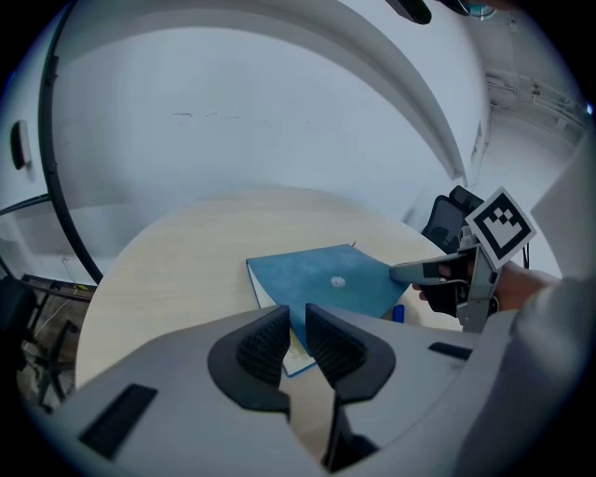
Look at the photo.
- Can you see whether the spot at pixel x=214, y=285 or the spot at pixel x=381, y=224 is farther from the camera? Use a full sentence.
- Of the spot at pixel x=214, y=285 and the spot at pixel x=381, y=224, the one with the larger depth is the spot at pixel x=381, y=224.
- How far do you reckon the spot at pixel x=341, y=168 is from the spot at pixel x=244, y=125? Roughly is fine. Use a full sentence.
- As the crow flies, the spot at pixel x=341, y=168 to the spot at pixel x=244, y=125 is 487 mm.
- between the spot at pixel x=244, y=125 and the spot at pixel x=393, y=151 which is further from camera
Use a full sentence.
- For the spot at pixel x=244, y=125 versus the spot at pixel x=393, y=151, the deeper object is the spot at pixel x=393, y=151.
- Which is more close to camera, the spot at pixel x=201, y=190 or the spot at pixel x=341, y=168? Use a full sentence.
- Between the spot at pixel x=201, y=190 and the spot at pixel x=341, y=168, the one more in the foreground is the spot at pixel x=201, y=190.
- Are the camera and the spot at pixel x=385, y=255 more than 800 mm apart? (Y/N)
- N.
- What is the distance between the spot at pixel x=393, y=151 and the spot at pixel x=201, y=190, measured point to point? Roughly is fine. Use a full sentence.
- From the spot at pixel x=393, y=151 to the spot at pixel x=201, y=190 it is 1071 mm.
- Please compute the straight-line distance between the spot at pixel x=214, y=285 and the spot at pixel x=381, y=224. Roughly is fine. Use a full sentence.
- A string stretched from the spot at pixel x=214, y=285 to the spot at pixel x=381, y=224 would measure 562 mm.
